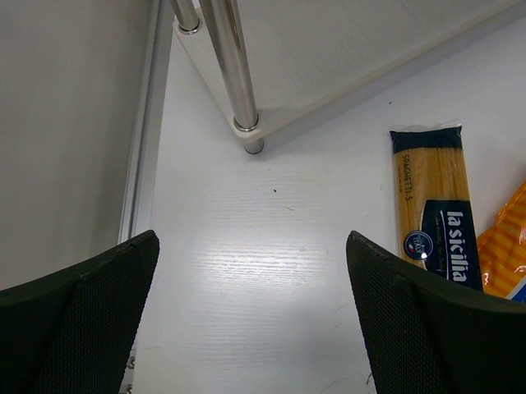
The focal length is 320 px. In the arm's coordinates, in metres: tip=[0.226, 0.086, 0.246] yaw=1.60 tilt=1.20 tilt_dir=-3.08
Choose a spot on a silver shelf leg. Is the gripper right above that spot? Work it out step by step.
Silver shelf leg: at (222, 12)
Spot straight below the gripper: (275, 277)
Gap right in the image ≈ -0.023 m
Gap up in the image ≈ 0.152 m
Image right, in the arm's axes = (cos(yaw), sin(yaw)) = (cos(1.60), sin(1.60)) = (-0.029, 1.000)
Image up, in the arm's axes = (-sin(yaw), cos(yaw)) = (-1.000, -0.029)
Move = gap right · image right + gap up · image up = -0.023 · (-0.029, 1.000) + 0.152 · (-1.000, -0.029) = (-0.151, -0.027) m
Goal = tip + move = (0.226, 0.086) + (-0.151, -0.027) = (0.075, 0.059) m
Distance to move = √((-0.151)² + (-0.027)²) = 0.153 m
Lined up (within 0.02 m)? 0.153 ≥ 0.02, so no
